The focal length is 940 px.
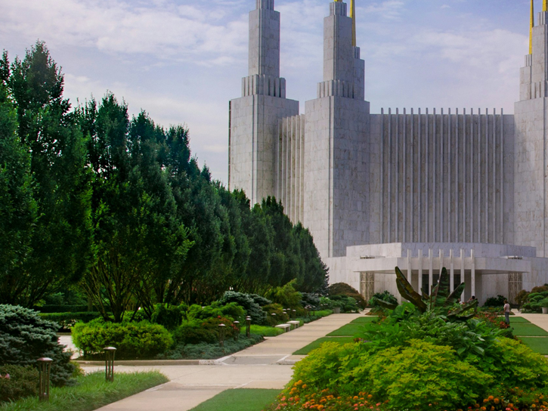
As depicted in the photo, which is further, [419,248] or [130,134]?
[419,248]

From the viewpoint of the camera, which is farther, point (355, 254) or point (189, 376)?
point (355, 254)

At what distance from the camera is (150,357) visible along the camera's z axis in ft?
77.8

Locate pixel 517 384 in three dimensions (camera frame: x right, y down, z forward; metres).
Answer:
(3.20, 2.39, 12.17)

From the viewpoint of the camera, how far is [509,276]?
250 ft

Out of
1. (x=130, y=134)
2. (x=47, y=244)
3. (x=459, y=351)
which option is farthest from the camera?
(x=130, y=134)

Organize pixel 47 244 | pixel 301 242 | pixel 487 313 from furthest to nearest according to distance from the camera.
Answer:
pixel 301 242
pixel 47 244
pixel 487 313

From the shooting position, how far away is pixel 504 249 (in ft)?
246

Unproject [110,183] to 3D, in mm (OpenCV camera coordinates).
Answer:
(-4103, -593, 25358)

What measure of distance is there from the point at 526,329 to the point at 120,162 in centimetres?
1849

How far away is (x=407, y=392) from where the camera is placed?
11.5 metres

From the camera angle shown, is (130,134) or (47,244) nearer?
(47,244)

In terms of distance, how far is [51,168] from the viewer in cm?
1934

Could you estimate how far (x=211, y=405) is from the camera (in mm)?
15015

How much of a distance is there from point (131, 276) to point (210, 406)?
13.0 m

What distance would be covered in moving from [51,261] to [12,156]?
3688mm

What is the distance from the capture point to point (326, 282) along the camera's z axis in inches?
2935

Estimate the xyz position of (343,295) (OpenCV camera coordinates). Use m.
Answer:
(5.01, 6.43, 67.29)

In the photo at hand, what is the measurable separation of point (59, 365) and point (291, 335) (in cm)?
1795

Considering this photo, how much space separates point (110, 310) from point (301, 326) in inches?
499

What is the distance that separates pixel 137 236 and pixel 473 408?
606 inches

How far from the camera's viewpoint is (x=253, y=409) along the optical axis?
1415cm

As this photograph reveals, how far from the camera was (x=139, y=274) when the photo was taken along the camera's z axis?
2718 centimetres
